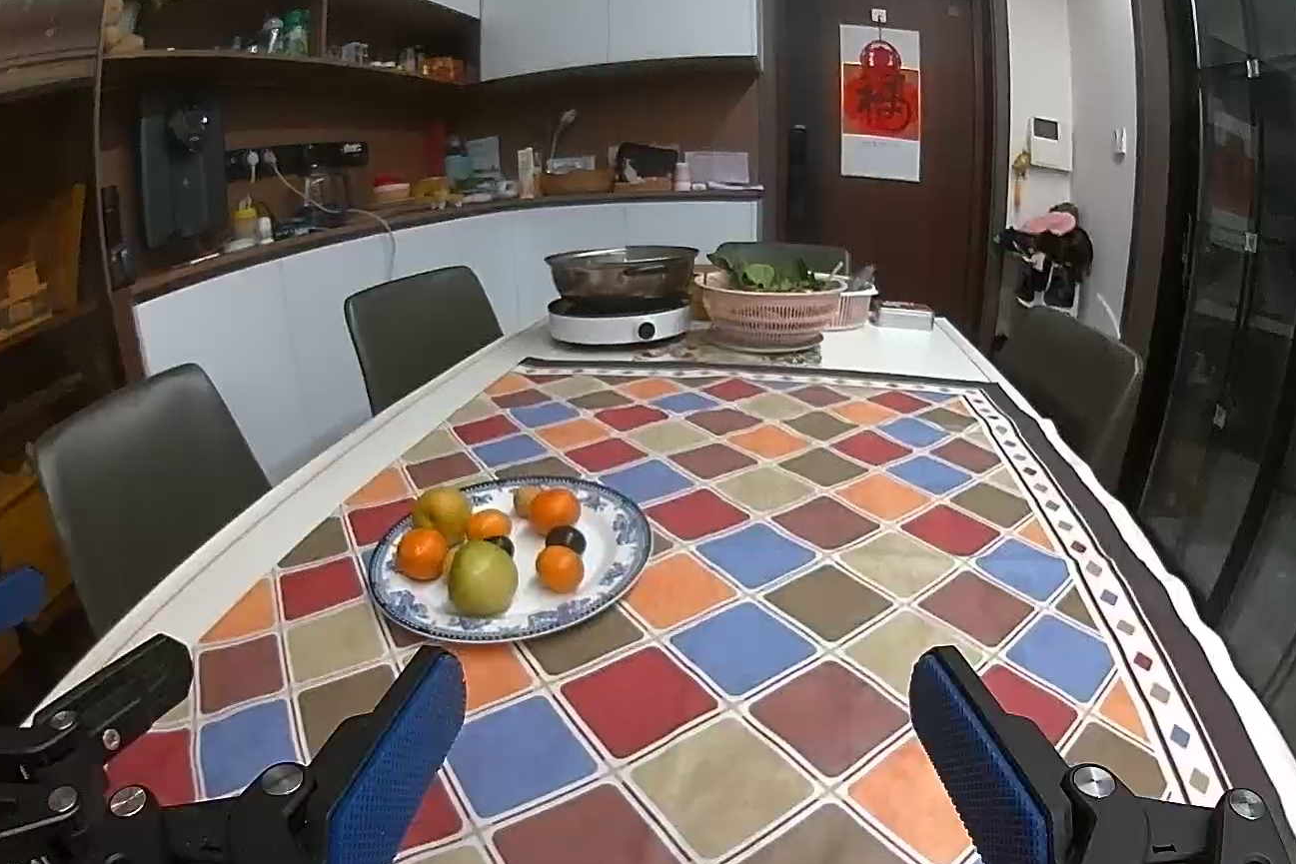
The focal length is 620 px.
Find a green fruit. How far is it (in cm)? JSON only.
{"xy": [481, 580], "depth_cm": 37.5}
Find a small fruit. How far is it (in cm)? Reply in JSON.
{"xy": [559, 566], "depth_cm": 40.9}
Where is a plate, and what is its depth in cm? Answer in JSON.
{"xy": [615, 526], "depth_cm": 48.2}
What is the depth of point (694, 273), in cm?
102.6
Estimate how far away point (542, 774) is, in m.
0.282
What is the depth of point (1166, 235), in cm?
137.4
